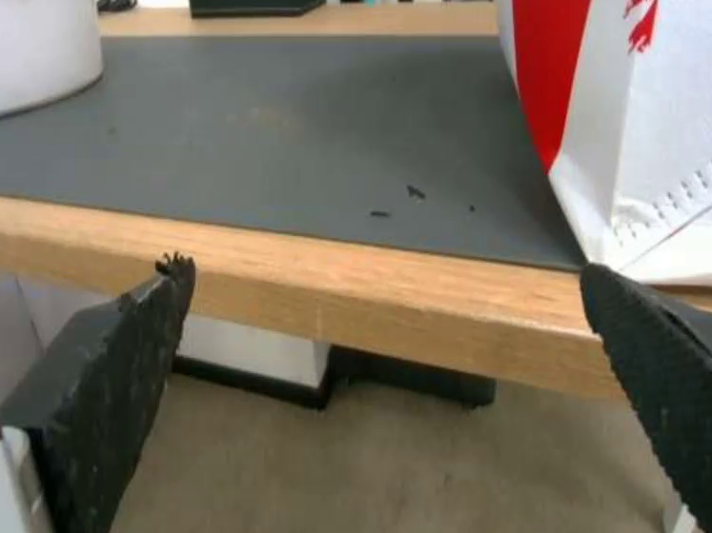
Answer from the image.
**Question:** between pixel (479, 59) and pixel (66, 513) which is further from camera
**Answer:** Pixel (479, 59), by depth.

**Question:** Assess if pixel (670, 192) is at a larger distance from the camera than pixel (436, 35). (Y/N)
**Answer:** N

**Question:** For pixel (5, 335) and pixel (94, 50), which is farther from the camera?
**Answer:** Looks like pixel (5, 335).

